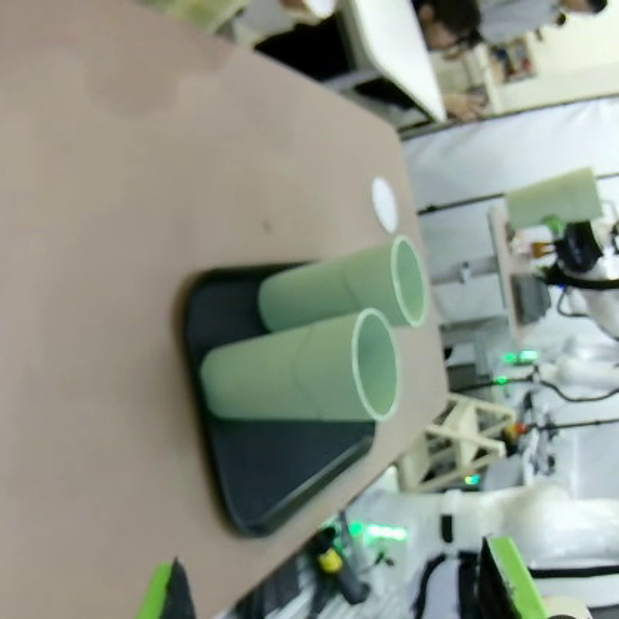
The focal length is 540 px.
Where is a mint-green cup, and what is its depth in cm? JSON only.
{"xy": [325, 370], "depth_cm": 39.4}
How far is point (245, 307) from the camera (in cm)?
54.6
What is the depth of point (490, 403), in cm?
237.5
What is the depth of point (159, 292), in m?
0.447
